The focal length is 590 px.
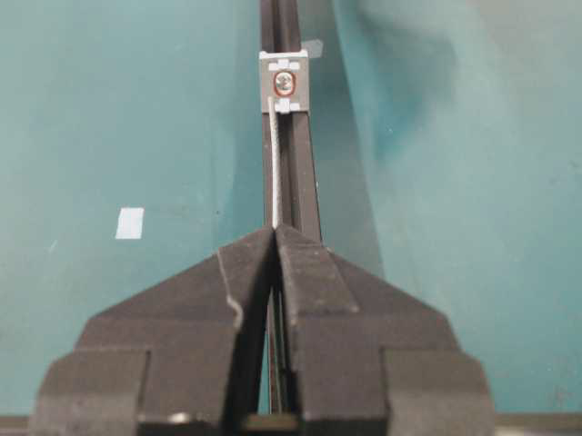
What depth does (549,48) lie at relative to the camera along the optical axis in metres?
0.330

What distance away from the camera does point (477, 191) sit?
0.863 feet

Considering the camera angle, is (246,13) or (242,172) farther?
(246,13)

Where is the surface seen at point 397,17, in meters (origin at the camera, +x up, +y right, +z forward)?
(0.123, 0.065, 0.350)

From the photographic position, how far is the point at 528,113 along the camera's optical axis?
0.970 ft

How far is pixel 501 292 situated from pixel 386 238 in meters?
0.050

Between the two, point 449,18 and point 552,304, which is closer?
point 552,304

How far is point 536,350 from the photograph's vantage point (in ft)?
0.705

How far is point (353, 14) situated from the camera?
1.153 ft

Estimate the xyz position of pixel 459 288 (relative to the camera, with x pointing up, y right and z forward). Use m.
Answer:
(-0.024, 0.067, 0.231)

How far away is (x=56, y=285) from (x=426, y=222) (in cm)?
15.3

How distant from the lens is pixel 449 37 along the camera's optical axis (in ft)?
1.104

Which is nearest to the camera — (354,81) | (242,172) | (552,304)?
(552,304)

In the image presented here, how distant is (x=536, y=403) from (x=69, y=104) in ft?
0.826

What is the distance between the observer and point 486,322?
222mm

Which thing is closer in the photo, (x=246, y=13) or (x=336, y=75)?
(x=336, y=75)

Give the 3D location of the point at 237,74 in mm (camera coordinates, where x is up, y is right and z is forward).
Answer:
(81, -26, 315)

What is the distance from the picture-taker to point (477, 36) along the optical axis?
1.106 feet

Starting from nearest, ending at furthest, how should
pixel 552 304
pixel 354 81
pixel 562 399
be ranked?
pixel 562 399 < pixel 552 304 < pixel 354 81

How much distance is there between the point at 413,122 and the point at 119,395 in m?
0.249

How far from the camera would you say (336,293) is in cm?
9.2

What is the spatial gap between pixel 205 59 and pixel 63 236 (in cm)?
13.1

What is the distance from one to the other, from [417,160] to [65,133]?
169mm
